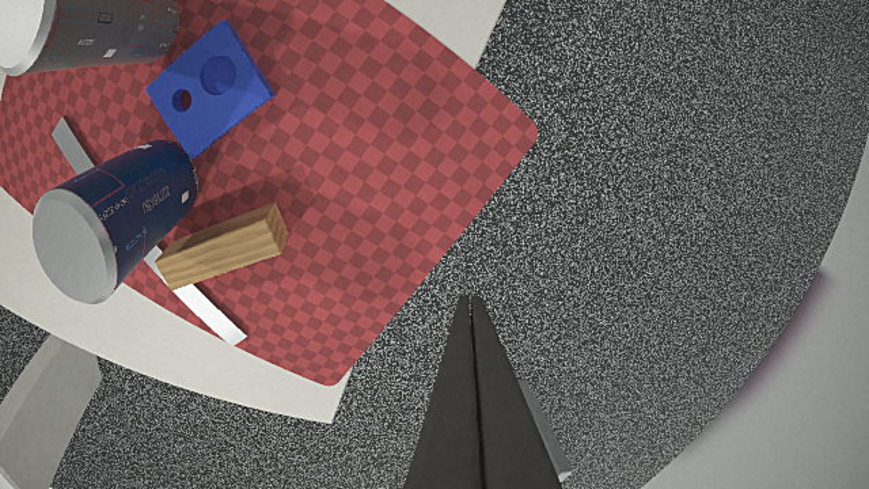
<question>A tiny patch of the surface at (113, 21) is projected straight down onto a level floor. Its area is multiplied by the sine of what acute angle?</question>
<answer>0°</answer>
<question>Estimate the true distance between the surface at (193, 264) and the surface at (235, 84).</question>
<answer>5.1 inches</answer>
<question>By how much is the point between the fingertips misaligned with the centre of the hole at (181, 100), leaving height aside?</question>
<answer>6.7 inches</answer>
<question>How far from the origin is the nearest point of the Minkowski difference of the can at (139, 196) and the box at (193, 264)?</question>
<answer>0.6 inches</answer>
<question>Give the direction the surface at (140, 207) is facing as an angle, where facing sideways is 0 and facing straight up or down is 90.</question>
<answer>0°</answer>
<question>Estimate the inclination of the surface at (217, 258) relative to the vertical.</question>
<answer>90°</answer>
